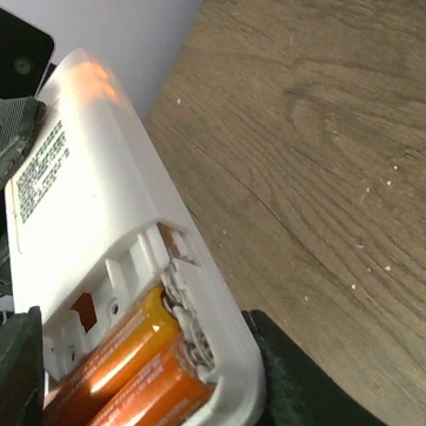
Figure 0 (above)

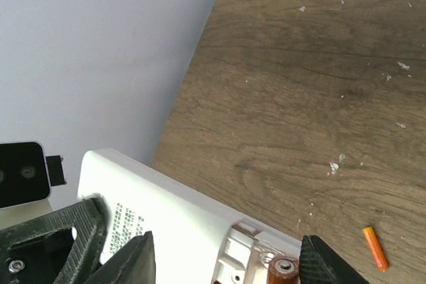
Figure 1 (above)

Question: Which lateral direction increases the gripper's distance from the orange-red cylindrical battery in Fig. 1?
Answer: left

